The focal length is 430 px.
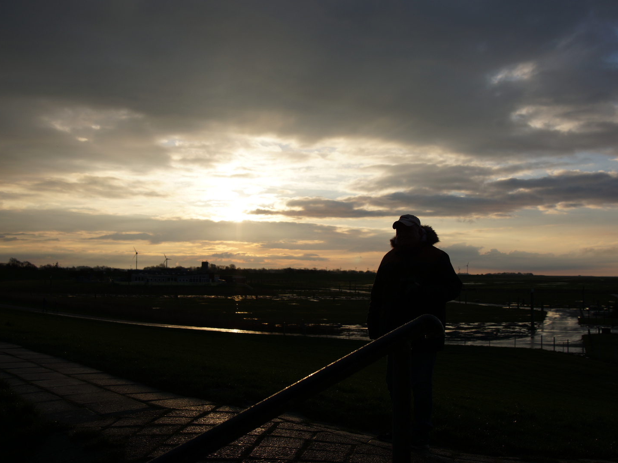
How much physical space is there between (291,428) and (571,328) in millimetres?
56861

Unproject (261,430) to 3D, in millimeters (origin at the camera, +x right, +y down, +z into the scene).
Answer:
(-455, 1895, 4112)

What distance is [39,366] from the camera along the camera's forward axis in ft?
23.5

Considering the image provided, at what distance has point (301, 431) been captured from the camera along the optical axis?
425cm

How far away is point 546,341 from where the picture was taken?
3975cm

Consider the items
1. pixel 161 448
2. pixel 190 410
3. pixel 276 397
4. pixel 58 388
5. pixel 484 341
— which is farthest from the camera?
pixel 484 341

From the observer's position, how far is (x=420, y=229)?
14.0 ft

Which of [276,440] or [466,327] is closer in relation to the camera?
[276,440]

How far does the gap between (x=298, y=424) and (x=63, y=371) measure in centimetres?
448

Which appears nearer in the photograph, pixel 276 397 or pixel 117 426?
pixel 276 397

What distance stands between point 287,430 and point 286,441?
0.34 meters

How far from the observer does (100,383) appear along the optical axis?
19.8ft

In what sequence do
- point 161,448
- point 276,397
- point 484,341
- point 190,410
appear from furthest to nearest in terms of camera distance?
point 484,341 → point 190,410 → point 161,448 → point 276,397

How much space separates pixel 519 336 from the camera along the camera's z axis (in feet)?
143

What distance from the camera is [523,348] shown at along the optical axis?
31054 mm

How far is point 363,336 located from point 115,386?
1272 inches

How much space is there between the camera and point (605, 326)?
51.6 m

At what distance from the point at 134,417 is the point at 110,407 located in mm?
561

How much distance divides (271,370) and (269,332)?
94.7 feet

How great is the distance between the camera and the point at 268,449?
3.69m

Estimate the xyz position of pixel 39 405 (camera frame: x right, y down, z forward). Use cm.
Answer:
(-308, 199, 490)

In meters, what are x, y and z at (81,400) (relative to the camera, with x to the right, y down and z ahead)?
(-2.72, 2.03, 5.14)
